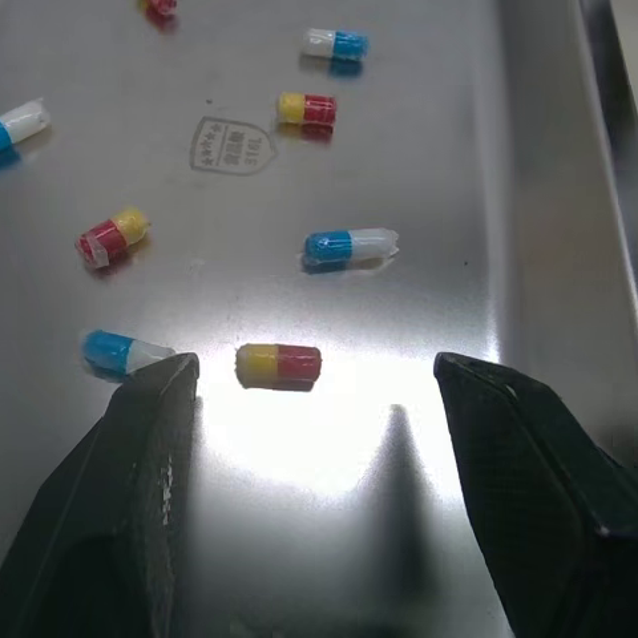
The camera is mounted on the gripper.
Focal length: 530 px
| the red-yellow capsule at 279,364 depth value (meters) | 0.112 |
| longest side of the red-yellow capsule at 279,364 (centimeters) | 1.8 |
